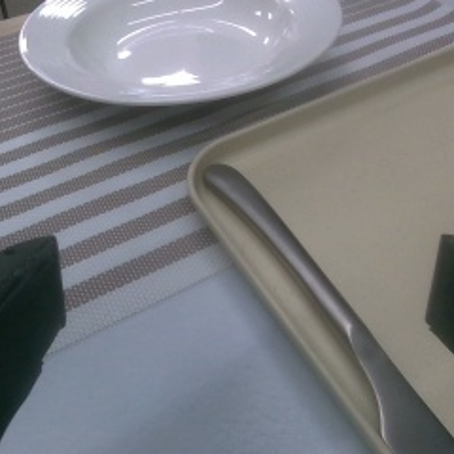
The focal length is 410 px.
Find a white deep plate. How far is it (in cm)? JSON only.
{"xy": [139, 52], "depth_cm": 30.1}
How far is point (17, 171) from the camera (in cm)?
23.2
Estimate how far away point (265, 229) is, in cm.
18.9
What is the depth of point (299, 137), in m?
0.232
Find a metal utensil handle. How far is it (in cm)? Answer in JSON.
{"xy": [415, 434], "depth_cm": 13.3}
